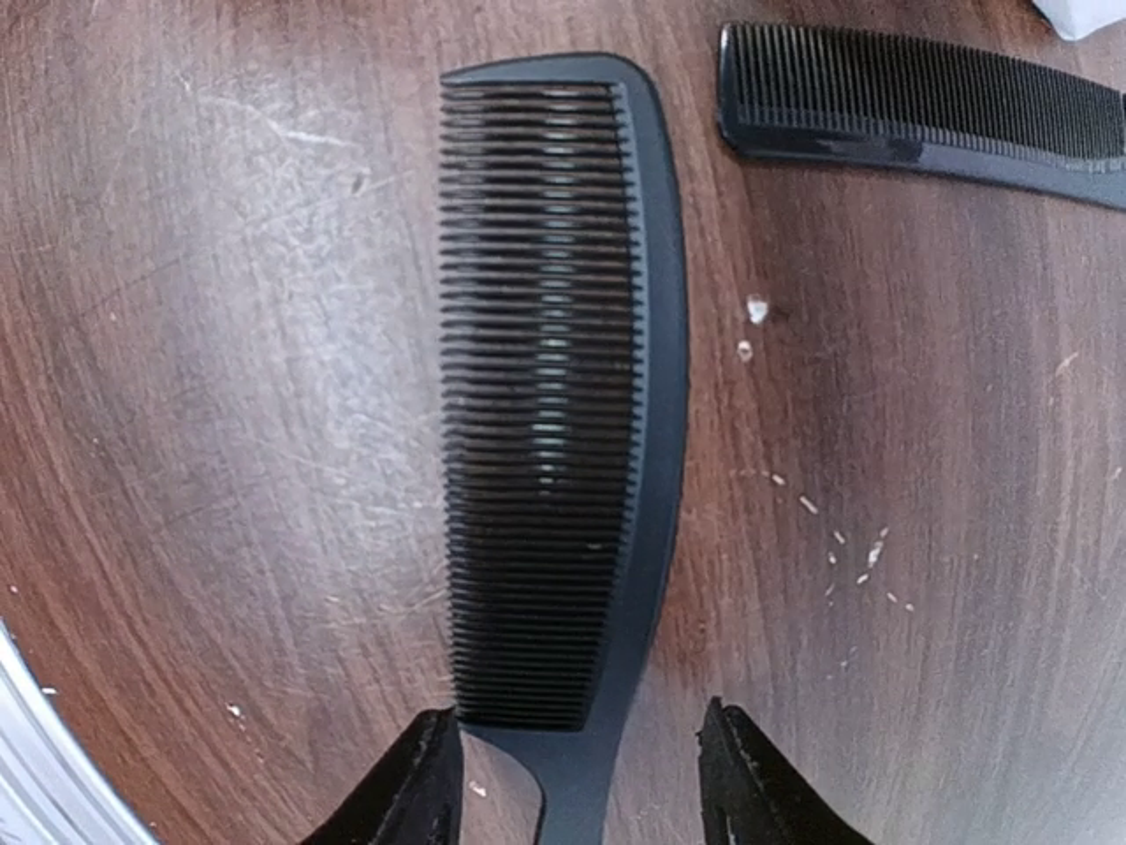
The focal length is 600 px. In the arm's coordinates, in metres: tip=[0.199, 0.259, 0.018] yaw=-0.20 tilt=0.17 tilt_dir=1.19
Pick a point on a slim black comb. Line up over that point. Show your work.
Slim black comb: pixel (806, 92)
Where the gripper would land: (579, 702)
Error right in the picture ≈ 0.035 m
Error up in the picture ≈ 0.103 m
Picture right, in the arm's axes = (cos(yaw), sin(yaw)) = (cos(-0.20), sin(-0.20)) = (0.980, -0.199)
Picture up, in the arm's axes = (-sin(yaw), cos(yaw)) = (0.199, 0.980)
Move = error right × picture right + error up × picture up = 0.035 × (0.980, -0.199) + 0.103 × (0.199, 0.980) = (0.055, 0.094) m
Goal = tip + move = (0.199, 0.259) + (0.055, 0.094) = (0.254, 0.353) m
Distance to move = √(0.055² + 0.094²) = 0.109 m
Already lined up (within 0.02 m)? 0.109 ≥ 0.02, so no
